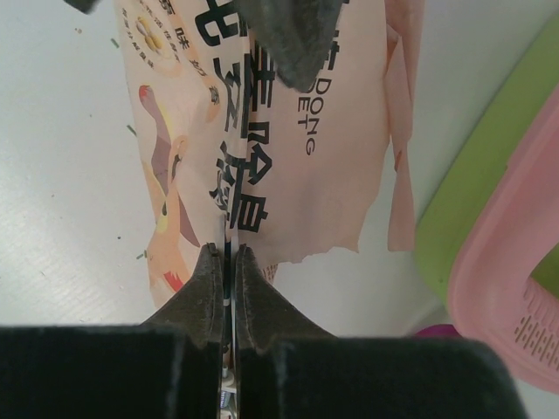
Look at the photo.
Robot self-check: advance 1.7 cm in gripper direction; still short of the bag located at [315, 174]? Yes.
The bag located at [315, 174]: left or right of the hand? Right.
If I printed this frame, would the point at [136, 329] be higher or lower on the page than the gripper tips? Lower.
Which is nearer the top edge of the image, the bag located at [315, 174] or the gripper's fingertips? The bag located at [315, 174].
